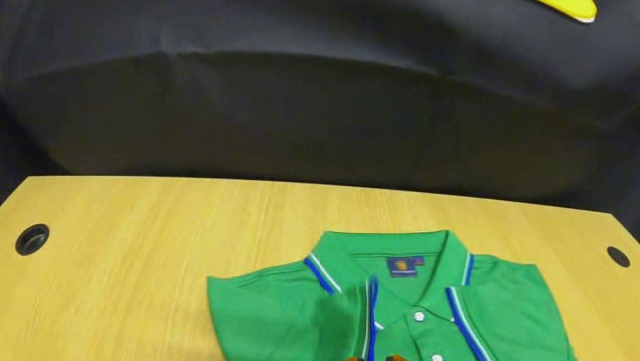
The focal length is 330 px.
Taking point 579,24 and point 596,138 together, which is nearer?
point 579,24

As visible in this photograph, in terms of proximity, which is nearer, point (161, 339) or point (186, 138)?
point (161, 339)

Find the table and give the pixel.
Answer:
(90,309)

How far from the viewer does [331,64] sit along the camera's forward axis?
1.106 feet

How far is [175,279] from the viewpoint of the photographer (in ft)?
0.846

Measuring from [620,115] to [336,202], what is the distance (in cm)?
46.7

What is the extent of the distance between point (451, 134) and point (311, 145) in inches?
7.02

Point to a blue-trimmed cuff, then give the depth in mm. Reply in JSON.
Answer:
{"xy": [485, 360], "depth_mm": 183}

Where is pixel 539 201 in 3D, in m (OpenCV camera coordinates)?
(0.356, 0.026, 0.433)

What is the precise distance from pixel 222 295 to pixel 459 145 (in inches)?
13.53

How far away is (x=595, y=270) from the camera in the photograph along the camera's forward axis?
0.899 ft

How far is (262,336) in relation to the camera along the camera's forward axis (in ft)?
0.697

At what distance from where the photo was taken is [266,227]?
33.2 centimetres

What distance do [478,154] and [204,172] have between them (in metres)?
0.371

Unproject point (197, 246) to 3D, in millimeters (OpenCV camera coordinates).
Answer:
(-126, 69, 299)

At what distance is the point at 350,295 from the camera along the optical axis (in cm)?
24.5

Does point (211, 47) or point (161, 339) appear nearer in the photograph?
point (161, 339)

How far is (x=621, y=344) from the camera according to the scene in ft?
0.546

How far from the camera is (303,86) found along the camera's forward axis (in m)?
0.352
